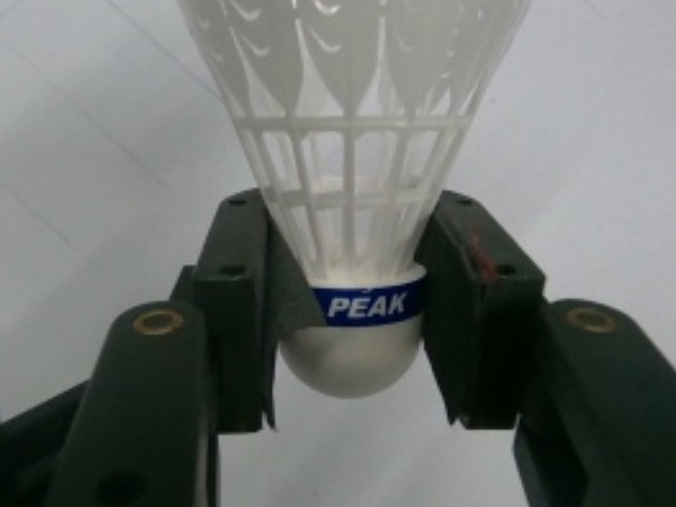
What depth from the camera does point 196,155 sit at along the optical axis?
0.526ft

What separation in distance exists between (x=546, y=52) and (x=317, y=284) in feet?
0.470

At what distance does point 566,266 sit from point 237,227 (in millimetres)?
121

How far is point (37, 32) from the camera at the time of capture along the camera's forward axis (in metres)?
0.157

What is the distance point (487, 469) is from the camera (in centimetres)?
16.0

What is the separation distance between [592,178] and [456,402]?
0.413ft

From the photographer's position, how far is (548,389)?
7.5 centimetres

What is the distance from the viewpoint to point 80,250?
0.486 feet

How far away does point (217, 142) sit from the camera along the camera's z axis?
6.38 inches

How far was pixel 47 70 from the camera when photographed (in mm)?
156

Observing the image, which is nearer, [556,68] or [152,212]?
[152,212]

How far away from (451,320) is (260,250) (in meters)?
0.033

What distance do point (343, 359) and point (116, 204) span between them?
8.9 centimetres

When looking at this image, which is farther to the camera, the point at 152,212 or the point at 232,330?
the point at 152,212

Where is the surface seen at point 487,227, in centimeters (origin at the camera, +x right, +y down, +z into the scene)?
(2.6, -0.4, 9.8)

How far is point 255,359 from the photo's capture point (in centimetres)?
8.3

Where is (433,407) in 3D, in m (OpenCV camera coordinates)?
(0.027, 0.045, 0.160)

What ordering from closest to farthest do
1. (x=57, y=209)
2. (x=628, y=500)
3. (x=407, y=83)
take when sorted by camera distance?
(x=628, y=500) → (x=407, y=83) → (x=57, y=209)

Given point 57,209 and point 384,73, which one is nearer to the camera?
point 384,73

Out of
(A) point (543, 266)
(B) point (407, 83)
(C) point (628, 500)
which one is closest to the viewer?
(C) point (628, 500)

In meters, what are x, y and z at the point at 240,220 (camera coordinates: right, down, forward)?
(-0.018, -0.006, 0.100)

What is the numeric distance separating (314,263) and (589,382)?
0.044m

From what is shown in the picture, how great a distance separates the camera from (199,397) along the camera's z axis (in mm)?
62
